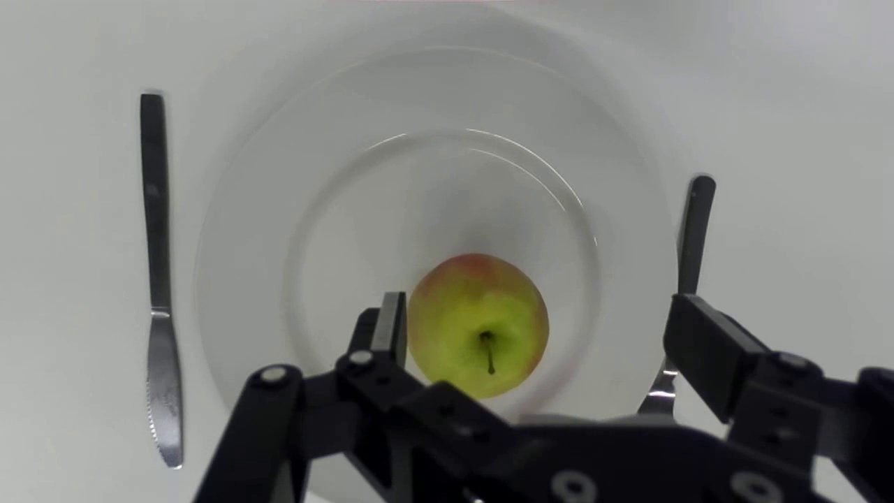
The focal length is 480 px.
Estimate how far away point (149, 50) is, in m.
0.241
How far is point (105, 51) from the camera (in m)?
0.239
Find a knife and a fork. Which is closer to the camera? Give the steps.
Knife: at (160, 272), depth ≈ 25.4 cm
Fork: at (693, 235), depth ≈ 29.4 cm
Depths: 25.4 < 29.4
Closer: knife
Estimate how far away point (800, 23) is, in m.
0.286
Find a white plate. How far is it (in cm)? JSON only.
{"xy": [433, 77], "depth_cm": 25.7}
